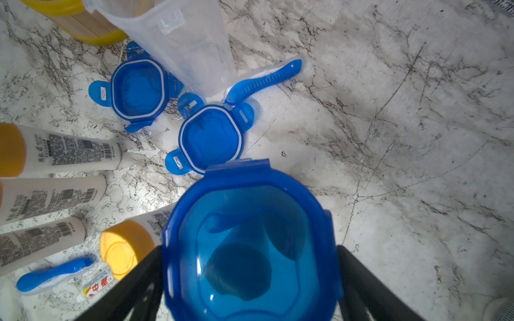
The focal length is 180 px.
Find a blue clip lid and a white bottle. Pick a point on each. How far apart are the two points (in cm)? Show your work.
Blue clip lid: pixel (142, 87), depth ≈ 25.4 cm
White bottle: pixel (49, 196), depth ≈ 18.5 cm
Difference in the image plane ≈ 14.1 cm
Depth difference = 25.4 - 18.5 = 6.9 cm
Distance = √(difference in the image plane² + depth difference²) = √(14.1² + 6.9²) = 15.7 cm
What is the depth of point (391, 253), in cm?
21.7
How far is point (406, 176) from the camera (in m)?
0.221
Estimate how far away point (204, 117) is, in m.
0.240
